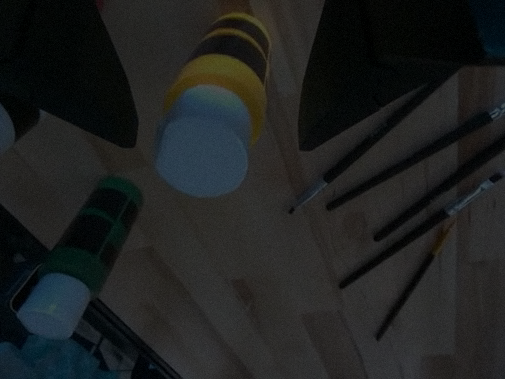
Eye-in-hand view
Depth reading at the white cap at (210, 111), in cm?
9.0 centimeters.
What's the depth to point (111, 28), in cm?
16.7 centimeters.
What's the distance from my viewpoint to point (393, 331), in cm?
32.2 centimeters.
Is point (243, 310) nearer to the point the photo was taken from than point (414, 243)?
No.
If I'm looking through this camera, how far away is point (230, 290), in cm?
30.2 centimeters.
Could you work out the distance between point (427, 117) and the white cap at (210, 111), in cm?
14.3 centimeters.
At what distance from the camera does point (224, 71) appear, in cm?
10.3 centimeters.
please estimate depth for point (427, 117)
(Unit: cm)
18.4 centimeters.
